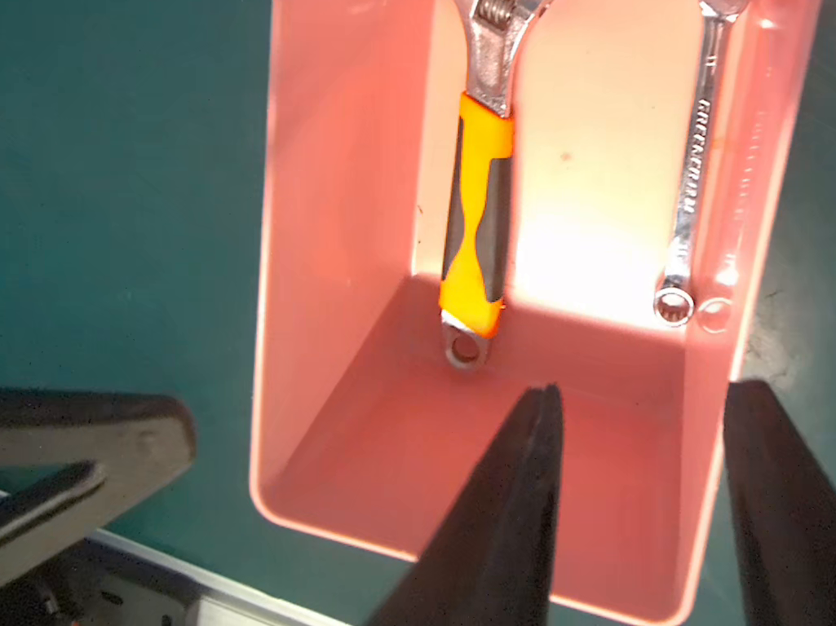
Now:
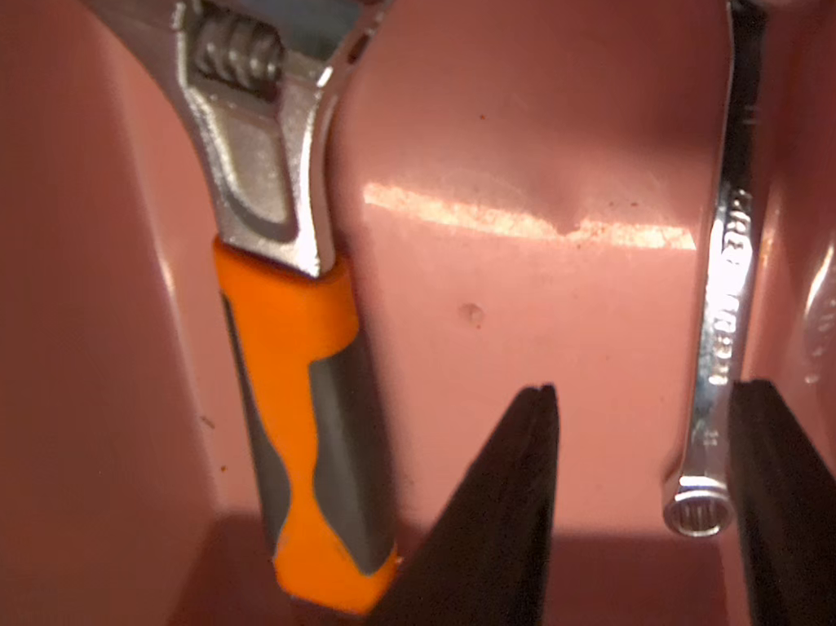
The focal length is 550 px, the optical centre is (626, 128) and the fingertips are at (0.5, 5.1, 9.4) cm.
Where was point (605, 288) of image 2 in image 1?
[634, 152]
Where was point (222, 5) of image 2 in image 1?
out of view
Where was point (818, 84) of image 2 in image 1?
[742, 52]
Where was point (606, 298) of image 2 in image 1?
[634, 158]
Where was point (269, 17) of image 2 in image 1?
out of view
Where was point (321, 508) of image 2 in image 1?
[476, 250]
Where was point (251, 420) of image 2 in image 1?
[454, 193]
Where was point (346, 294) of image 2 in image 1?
[511, 133]
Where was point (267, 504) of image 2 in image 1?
[448, 247]
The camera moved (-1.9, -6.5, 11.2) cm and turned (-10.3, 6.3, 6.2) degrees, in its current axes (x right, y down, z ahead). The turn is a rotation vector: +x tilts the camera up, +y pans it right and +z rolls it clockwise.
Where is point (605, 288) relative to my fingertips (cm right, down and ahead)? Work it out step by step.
In image 1: (634, 152)
Lens distortion: small
Corrected for the turn = (634, 152) rotated by (10.3, -6.3, -6.2) degrees = (570, 55)
Shift in y = 55 - 288 = -233 px
Pixels from centre = 55 - 128 = -73 px
Depth = (focal length · move down - pixels from centre · move ahead) / shift = (550 · (-6.5) - (-73) · 11.2) / (-233) = (-3575 - (-817.6)) / (-233) = -2757.4 / (-233) = 11.8 cm
Right of the camera ≈ -0.4 cm
Down from the camera ≈ 3.2 cm
From the fingertips = (right, down, depth) - fingertips = (-0.4, 3.2, 11.8) - (0.5, 5.1, 9.4) = (-0.9, -1.9, 2.4) cm
Between the fingers? no
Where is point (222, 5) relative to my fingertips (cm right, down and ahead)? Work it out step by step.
In image 1: out of view, so can't triangulate
Estimated depth ≈ 8.4 cm
Right of the camera = (x - centre x) · depth / focal length = (222 - 626) · 8.4 / 550 = -6.2 cm
Down from the camera = (y - centre y) · depth / focal length = (5 - 128) · 8.4 / 550 = -1.9 cm
From the fingertips = (right, down, depth) - fingertips = (-6.2, -1.9, 8.4) - (0.5, 5.1, 9.4) = (-6.7, -7.0, -1.0) cm
Between the fingers? no
